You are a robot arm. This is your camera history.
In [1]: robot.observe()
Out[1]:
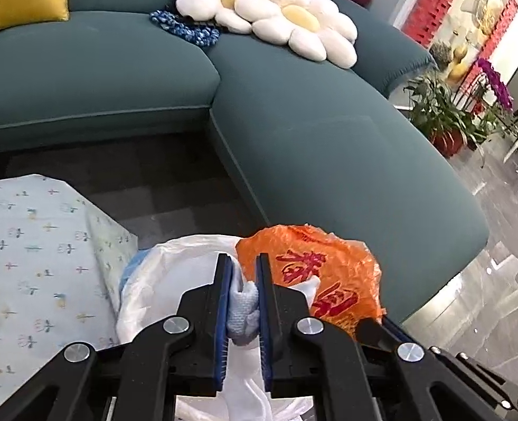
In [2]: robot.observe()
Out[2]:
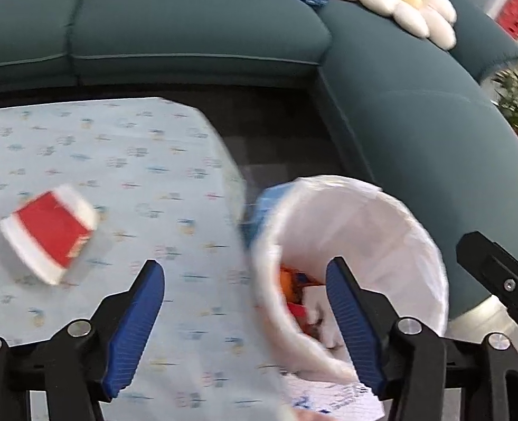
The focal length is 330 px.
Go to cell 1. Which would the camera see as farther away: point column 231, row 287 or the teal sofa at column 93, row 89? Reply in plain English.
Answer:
Out of point column 231, row 287 and the teal sofa at column 93, row 89, the one further from the camera is the teal sofa at column 93, row 89.
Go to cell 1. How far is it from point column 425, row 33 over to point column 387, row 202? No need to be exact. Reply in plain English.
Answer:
Between point column 425, row 33 and point column 387, row 202, the distance is 145 cm.
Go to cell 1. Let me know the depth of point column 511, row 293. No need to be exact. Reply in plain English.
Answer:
Seen from the camera, point column 511, row 293 lies at a depth of 154 cm.
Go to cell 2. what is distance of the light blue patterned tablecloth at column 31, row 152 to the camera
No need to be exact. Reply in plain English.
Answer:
The picture puts the light blue patterned tablecloth at column 31, row 152 at a depth of 33 cm.
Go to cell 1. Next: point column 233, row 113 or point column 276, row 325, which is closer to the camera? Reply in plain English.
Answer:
Of point column 276, row 325 and point column 233, row 113, the one nearer the lens is point column 276, row 325.
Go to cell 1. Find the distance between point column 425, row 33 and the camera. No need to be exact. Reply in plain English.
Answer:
The camera's distance to point column 425, row 33 comes out to 152 cm.
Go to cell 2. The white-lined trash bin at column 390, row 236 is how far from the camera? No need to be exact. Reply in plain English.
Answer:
The white-lined trash bin at column 390, row 236 is at a depth of 44 cm.
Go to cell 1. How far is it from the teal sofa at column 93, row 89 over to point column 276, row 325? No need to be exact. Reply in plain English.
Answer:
The vector from the teal sofa at column 93, row 89 to point column 276, row 325 has a length of 80 cm.
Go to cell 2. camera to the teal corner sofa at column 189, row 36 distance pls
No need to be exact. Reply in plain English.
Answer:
Along the camera's viewing axis, the teal corner sofa at column 189, row 36 is 69 cm out.
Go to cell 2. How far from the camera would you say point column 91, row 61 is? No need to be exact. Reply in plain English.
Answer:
The distance between the lens and point column 91, row 61 is 65 cm.
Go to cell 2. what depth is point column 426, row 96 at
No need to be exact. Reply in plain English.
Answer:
The depth at point column 426, row 96 is 73 cm.
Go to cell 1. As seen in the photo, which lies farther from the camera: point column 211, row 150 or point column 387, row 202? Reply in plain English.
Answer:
Between point column 211, row 150 and point column 387, row 202, the greater distance from the camera belongs to point column 211, row 150.
